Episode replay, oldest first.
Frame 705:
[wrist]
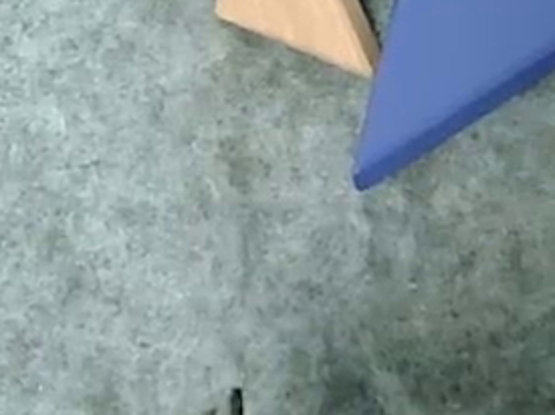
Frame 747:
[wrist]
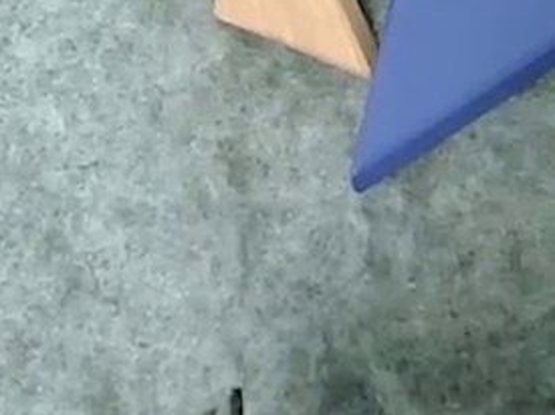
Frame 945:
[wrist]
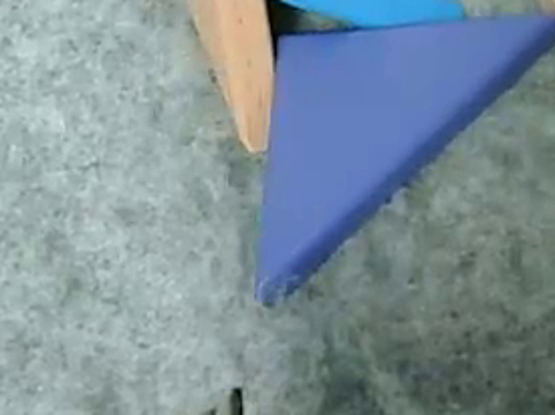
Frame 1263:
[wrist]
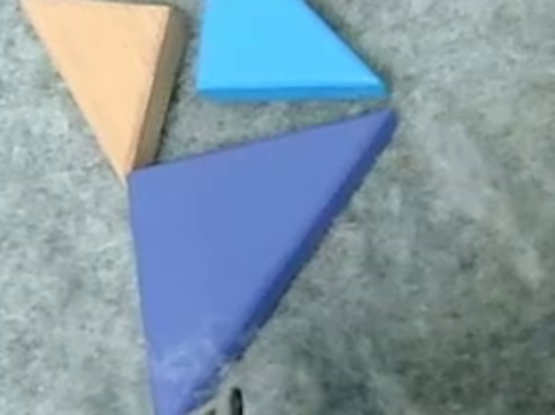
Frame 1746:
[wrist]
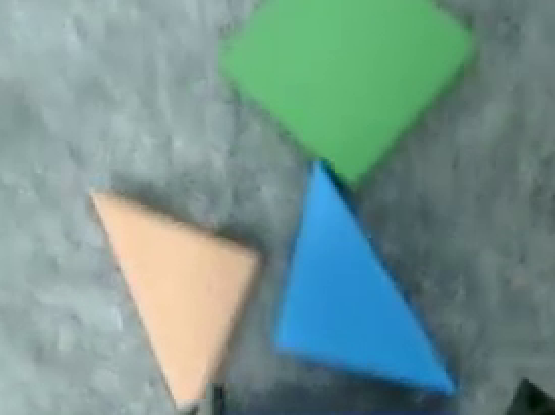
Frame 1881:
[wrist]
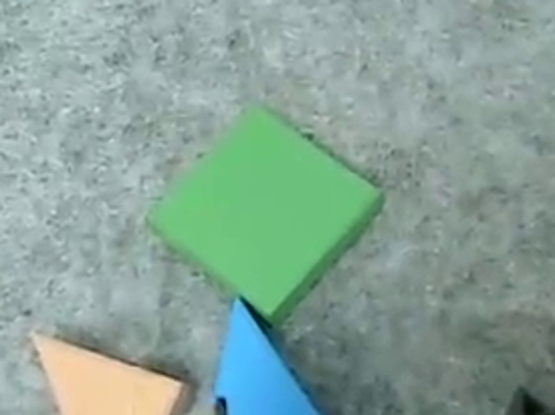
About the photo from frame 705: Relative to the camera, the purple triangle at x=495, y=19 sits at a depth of 0.140 m.
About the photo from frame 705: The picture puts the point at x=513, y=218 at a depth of 0.134 m.
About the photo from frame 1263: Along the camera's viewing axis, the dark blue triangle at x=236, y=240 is 0.135 m out.
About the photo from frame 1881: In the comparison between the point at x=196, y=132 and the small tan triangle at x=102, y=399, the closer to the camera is the small tan triangle at x=102, y=399.
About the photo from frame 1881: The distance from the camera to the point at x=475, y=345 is 0.164 m.
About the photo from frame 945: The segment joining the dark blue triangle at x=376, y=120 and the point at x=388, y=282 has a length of 0.025 m.
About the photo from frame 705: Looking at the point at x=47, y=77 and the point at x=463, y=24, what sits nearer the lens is the point at x=463, y=24.
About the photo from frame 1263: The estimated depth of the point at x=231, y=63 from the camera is 0.147 m.
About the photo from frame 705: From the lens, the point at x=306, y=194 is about 0.145 m away.
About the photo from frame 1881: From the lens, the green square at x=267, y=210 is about 0.171 m away.
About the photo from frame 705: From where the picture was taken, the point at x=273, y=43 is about 0.154 m away.
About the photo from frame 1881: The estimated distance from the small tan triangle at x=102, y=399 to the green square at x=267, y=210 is 0.045 m.
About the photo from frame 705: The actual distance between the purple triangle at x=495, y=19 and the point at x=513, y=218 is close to 0.031 m.
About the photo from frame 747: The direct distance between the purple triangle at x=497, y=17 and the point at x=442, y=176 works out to 0.026 m.
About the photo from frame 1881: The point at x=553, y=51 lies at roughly 0.186 m from the camera.
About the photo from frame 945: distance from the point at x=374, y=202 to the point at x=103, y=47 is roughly 0.059 m
